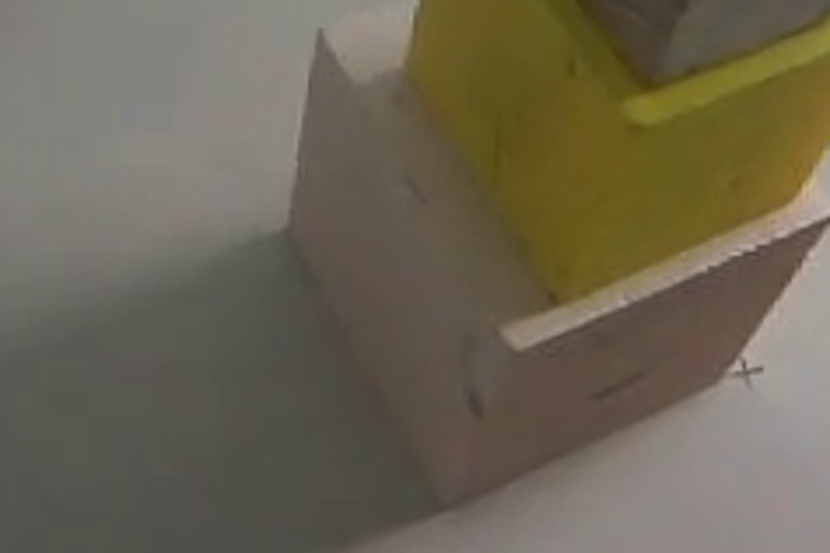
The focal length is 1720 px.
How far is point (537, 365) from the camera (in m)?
0.33
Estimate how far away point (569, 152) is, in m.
0.29
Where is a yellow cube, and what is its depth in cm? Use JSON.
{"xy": [607, 173], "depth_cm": 28.5}
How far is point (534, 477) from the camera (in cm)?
38.6
